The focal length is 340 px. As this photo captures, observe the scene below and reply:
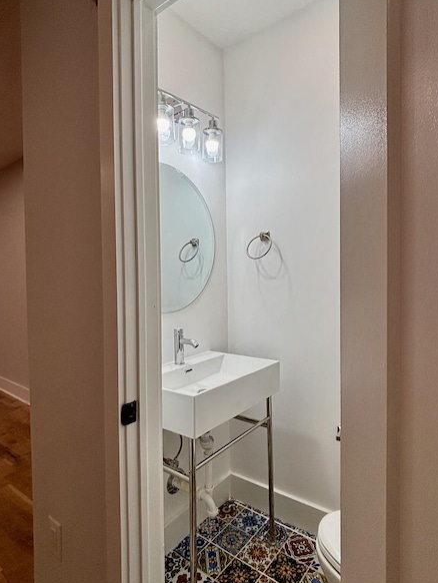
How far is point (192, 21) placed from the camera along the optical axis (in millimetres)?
1811

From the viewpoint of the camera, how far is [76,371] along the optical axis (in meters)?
1.03

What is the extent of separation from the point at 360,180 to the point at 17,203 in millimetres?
4046

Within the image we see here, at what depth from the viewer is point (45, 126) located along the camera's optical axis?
109 cm

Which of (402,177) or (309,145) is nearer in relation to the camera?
(402,177)

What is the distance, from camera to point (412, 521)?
463 mm

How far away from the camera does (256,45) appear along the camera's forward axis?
1918mm

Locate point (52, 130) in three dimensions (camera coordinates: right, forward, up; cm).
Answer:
(-53, 107, 52)

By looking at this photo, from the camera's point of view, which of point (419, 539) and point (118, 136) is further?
point (118, 136)

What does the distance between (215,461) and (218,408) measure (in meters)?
0.71

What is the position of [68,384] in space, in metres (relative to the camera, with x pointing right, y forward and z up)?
(-0.47, 1.07, -0.29)

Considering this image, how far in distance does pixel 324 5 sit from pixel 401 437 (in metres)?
2.03

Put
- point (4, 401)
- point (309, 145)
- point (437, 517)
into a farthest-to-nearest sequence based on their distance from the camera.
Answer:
point (4, 401) > point (309, 145) > point (437, 517)

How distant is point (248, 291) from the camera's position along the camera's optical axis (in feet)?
6.64

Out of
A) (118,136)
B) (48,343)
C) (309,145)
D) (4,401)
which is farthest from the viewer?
(4,401)

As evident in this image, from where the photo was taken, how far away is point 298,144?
5.88 ft

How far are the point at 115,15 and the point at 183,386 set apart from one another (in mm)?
1415

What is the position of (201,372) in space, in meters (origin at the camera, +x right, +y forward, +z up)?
(-0.09, 1.78, -0.42)

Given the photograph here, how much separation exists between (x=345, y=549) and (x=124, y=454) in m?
0.59

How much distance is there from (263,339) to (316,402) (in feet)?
1.44

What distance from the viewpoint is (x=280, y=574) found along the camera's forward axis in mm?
1546

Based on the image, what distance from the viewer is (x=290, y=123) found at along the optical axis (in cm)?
181
